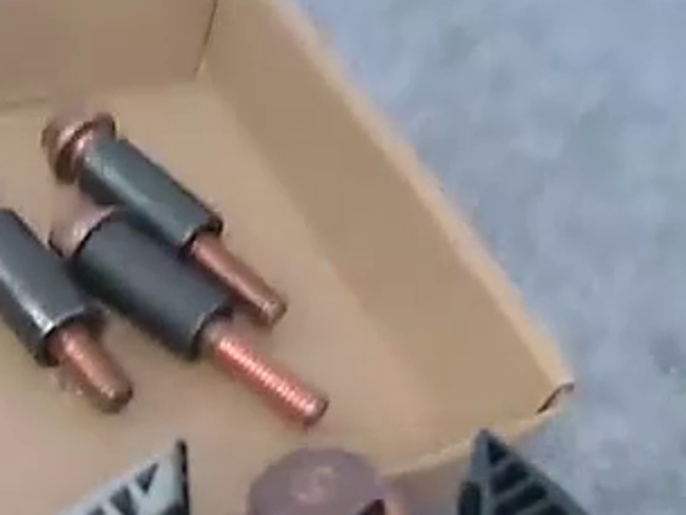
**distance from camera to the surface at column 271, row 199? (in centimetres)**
28.1cm

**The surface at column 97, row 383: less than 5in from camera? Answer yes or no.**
No

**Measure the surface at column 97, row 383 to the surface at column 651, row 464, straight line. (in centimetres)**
14.1cm

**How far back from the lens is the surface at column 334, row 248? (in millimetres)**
268mm

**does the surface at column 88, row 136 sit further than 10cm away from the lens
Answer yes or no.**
Yes

